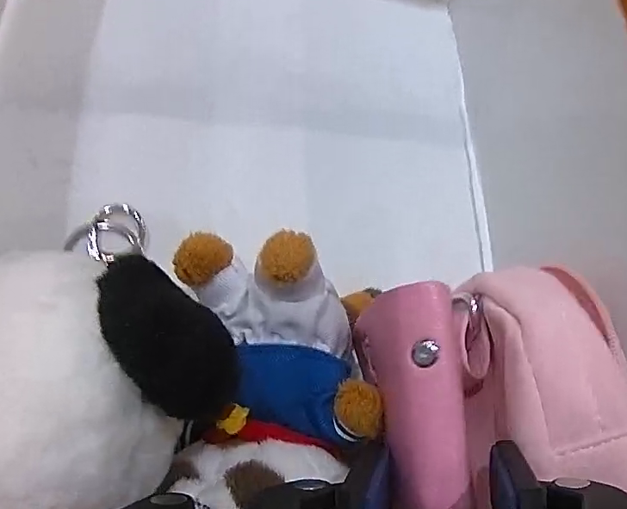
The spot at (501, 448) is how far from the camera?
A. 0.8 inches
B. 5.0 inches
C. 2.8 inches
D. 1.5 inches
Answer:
B
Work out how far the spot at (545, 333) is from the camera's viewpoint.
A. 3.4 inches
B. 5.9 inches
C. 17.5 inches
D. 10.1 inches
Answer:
B
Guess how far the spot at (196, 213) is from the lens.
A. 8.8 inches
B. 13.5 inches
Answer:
A
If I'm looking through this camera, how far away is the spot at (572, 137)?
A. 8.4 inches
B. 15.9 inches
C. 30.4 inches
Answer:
A
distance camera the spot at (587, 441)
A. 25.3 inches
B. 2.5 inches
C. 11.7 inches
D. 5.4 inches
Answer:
D
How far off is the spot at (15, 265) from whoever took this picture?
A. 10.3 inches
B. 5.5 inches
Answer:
B
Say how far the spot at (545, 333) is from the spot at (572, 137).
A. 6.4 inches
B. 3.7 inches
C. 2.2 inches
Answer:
B
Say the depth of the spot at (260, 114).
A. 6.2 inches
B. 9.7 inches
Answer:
B
